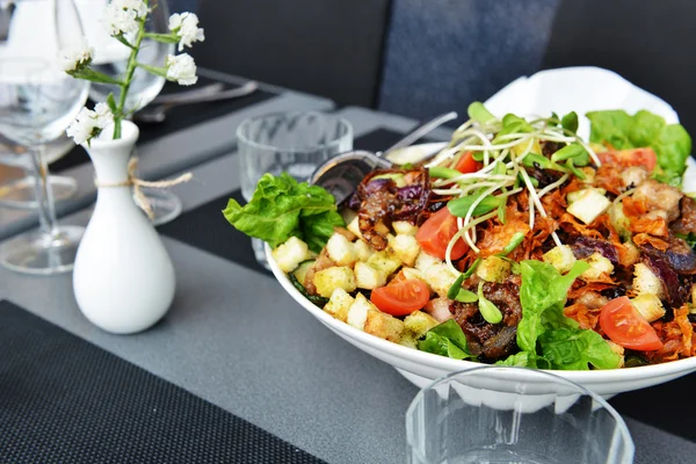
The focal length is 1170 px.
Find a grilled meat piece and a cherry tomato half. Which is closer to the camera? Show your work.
Grilled meat piece: at (391, 201), depth ~ 68.9 cm
Cherry tomato half: at (628, 326), depth ~ 61.2 cm
Depths: 61.2 < 68.9
Closer: cherry tomato half
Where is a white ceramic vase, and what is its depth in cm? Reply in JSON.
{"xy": [120, 248], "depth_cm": 69.3}
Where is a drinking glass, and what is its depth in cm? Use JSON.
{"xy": [288, 149], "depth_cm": 76.6}
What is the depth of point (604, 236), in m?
0.673
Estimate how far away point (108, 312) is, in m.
0.696
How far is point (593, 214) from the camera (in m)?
0.660
